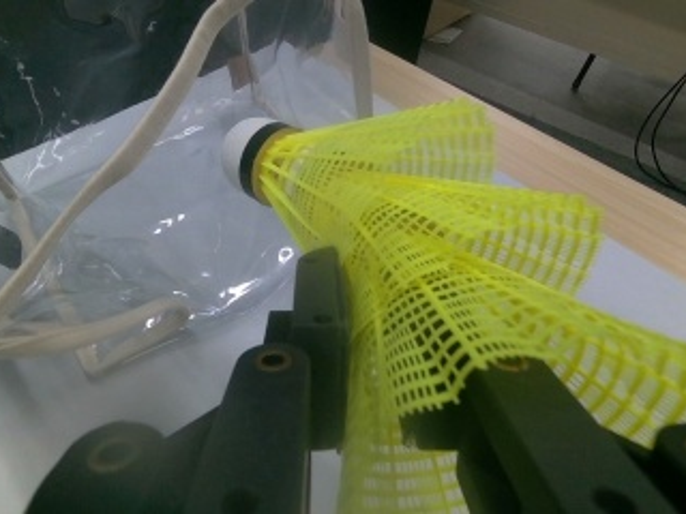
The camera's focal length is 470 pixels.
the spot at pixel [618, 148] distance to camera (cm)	144.2
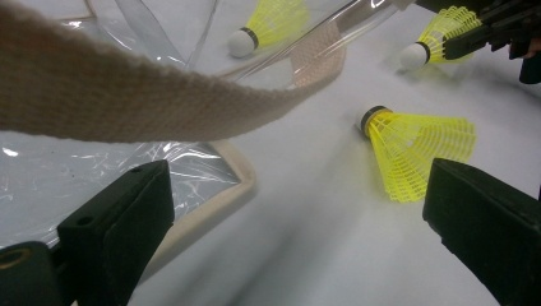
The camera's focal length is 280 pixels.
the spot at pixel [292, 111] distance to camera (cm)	23.3
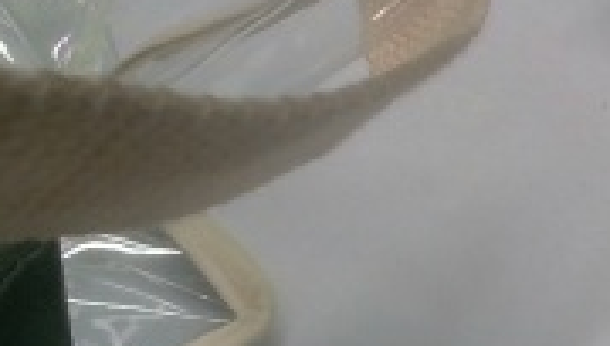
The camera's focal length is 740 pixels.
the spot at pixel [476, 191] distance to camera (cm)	21.9
